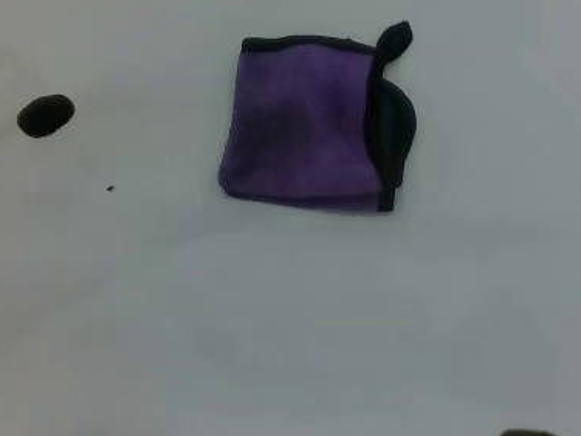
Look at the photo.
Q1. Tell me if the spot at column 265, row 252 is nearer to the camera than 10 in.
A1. no

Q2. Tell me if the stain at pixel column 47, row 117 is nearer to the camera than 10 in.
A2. no

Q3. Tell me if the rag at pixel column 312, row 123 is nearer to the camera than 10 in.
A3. no

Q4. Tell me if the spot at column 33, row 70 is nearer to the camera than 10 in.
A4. no

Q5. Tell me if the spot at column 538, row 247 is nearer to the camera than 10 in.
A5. no

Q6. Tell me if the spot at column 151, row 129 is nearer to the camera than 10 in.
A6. no

